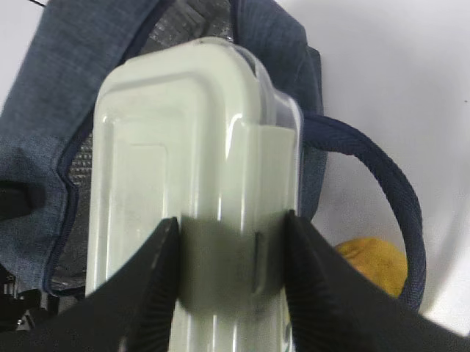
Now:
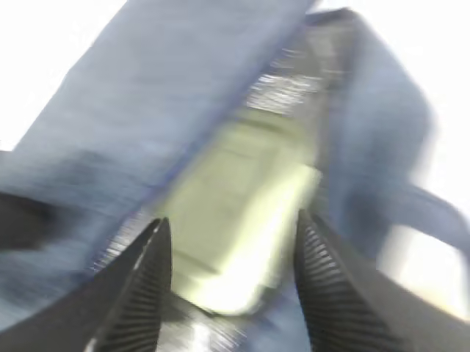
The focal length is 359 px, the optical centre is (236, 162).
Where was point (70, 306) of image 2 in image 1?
on the gripper
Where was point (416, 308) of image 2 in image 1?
on the gripper
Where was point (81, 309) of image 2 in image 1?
on the gripper
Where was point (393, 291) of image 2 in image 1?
on the gripper
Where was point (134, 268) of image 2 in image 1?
on the gripper
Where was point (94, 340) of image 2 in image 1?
on the gripper
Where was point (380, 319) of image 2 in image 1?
on the gripper
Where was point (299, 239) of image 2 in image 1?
on the gripper
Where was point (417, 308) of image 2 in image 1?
on the gripper
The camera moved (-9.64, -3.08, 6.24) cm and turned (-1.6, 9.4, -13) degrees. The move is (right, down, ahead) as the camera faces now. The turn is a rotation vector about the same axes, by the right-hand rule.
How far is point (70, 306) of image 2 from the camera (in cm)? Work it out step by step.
Same point in image 1: it moves with the camera, so can't triangulate
Estimated depth ≈ 7.0 cm
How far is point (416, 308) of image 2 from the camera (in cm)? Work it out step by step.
Same point in image 1: it moves with the camera, so can't triangulate
Estimated depth ≈ 6.9 cm
